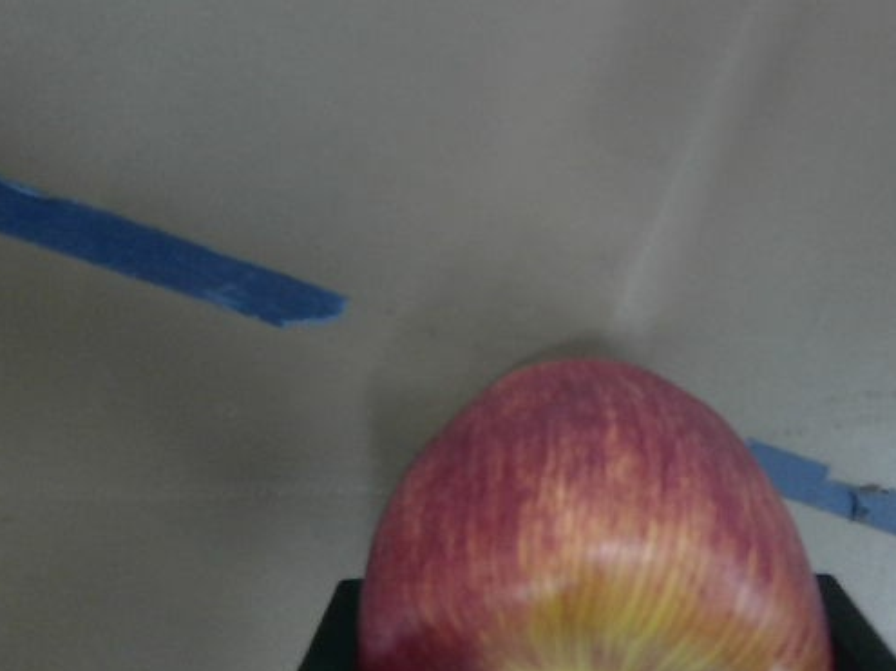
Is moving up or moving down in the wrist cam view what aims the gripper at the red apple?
Up
